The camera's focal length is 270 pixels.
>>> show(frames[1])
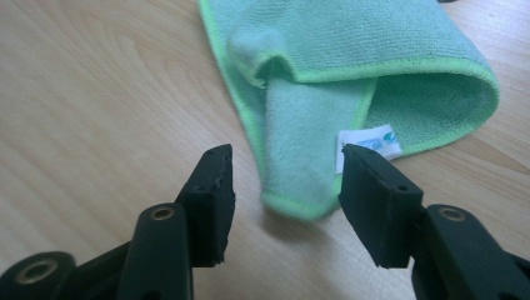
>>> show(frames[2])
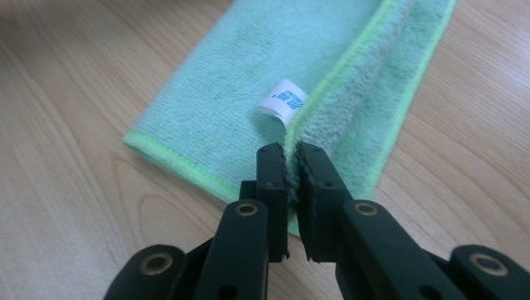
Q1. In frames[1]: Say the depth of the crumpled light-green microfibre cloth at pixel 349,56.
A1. 143 millimeters

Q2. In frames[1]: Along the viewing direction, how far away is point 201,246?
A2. 76 millimeters

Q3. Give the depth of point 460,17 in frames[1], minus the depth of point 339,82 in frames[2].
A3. 79 millimeters

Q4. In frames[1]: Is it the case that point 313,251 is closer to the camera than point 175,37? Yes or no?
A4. yes

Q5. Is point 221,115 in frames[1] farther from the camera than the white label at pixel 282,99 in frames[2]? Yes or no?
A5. yes

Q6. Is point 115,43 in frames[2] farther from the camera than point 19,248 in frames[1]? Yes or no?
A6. yes

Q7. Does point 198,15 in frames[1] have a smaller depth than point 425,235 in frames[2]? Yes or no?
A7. no

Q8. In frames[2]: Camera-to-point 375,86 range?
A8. 151 millimeters

